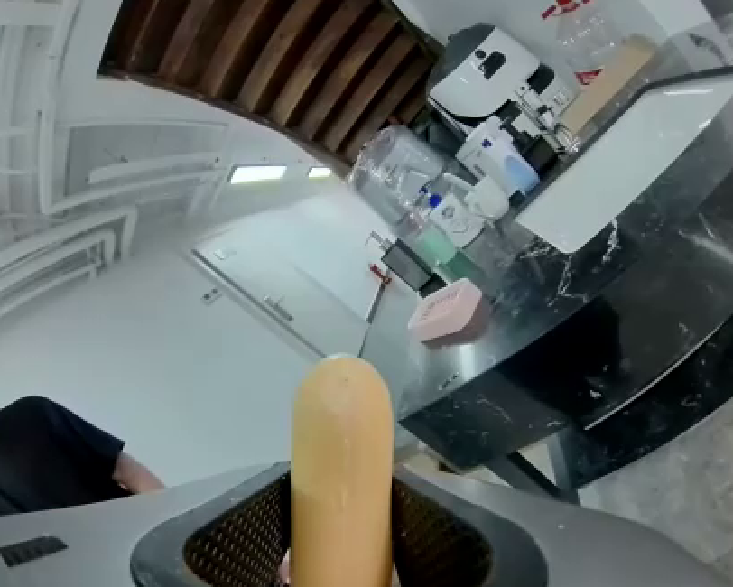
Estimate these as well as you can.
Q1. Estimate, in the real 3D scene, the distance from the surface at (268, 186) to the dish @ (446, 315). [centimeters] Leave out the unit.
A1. 436.4

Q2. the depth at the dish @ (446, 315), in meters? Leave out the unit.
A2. 0.395

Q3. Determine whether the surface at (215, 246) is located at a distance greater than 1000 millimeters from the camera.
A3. Yes

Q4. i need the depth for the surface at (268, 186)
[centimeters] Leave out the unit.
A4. 405.2

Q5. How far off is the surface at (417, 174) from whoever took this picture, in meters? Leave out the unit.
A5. 1.493

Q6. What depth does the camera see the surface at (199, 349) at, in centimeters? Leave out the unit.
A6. 170.4

